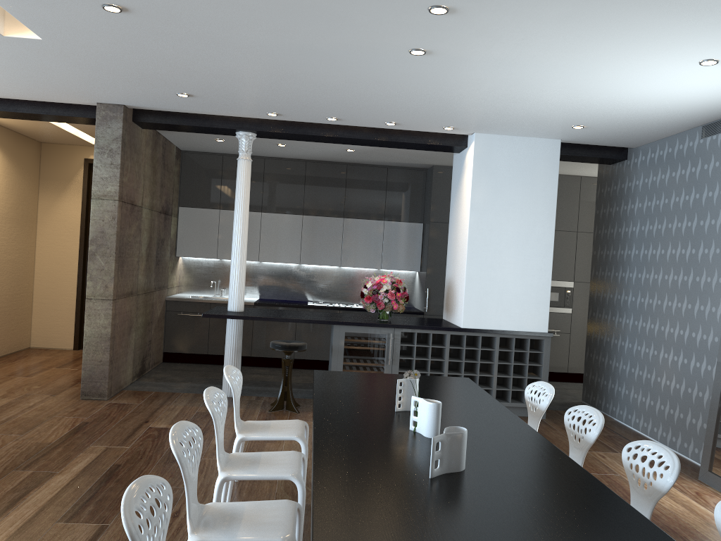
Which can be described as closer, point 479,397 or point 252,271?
point 479,397

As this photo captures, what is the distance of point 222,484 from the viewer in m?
3.21

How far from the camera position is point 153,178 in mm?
7580

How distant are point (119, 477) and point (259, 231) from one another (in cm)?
520

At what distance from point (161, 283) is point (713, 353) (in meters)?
6.41

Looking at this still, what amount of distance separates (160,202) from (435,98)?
13.7 feet

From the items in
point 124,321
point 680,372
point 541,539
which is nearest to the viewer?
point 541,539

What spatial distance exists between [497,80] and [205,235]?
5.51 metres

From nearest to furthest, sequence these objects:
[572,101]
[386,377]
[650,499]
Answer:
[650,499] → [386,377] → [572,101]

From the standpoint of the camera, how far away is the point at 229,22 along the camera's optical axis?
12.7 ft

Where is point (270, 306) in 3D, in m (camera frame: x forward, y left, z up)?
(8.68, 1.25, -0.49)

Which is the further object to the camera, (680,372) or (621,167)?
(621,167)

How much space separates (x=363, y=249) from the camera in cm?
919

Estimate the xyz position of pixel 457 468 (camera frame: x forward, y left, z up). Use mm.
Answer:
(2600, -403, -825)

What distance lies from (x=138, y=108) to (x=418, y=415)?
4779 millimetres

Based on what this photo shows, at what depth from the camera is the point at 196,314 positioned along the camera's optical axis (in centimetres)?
862

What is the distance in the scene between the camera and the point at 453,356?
6950 mm

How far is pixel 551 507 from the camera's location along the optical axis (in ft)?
7.46

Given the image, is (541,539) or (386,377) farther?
(386,377)

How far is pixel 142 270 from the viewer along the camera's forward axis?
734 cm

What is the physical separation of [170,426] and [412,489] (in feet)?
12.3

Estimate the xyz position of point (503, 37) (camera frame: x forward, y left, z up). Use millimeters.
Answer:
(3815, -875, 1422)

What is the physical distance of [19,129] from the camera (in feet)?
26.5
